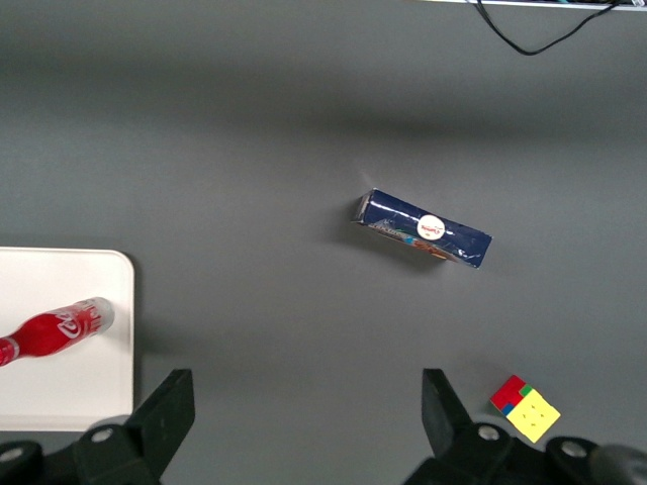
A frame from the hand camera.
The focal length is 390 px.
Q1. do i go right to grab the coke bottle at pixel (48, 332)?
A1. no

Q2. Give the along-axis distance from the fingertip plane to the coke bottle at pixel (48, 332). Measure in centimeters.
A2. About 27.7 centimeters.

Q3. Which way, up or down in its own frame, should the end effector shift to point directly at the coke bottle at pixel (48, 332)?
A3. Down.

